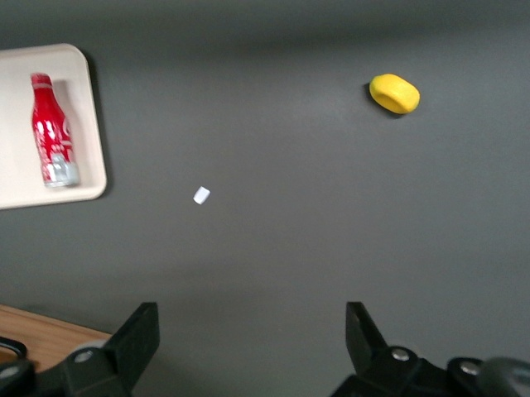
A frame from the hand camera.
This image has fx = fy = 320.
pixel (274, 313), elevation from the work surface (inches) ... 0.0
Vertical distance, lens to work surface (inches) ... 22.7
